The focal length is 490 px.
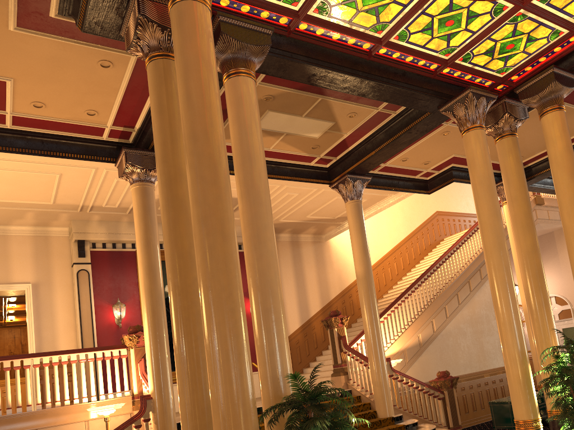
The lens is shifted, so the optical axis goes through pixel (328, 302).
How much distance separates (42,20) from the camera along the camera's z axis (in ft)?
17.2

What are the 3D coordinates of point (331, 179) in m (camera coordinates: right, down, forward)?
(0.09, -2.60, 10.37)

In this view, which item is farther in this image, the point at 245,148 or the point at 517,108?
the point at 517,108

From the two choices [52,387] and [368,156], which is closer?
[368,156]

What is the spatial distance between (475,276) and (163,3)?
434 inches

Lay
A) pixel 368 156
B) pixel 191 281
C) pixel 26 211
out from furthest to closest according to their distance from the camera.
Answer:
pixel 26 211, pixel 368 156, pixel 191 281

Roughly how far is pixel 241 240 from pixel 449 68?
780 centimetres

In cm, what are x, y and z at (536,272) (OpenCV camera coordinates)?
(331, -46, 764)

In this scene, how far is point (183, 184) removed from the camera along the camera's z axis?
184 inches

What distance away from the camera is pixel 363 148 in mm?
9389

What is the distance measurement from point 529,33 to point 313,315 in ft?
32.5

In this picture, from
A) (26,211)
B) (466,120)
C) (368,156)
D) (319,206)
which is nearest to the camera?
(466,120)

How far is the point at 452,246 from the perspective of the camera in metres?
13.5

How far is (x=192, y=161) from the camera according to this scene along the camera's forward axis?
3962 mm

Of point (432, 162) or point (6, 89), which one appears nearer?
point (6, 89)

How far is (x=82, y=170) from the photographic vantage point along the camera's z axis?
354 inches

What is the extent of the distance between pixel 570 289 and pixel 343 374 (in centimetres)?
1095

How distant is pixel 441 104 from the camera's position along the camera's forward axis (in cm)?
770

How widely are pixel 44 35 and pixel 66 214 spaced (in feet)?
20.4

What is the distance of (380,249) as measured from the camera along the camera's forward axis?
56.4 feet

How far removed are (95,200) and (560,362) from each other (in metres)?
9.46

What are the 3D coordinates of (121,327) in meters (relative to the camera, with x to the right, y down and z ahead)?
(-4.93, 0.63, 11.82)

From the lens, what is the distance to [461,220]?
65.3 ft
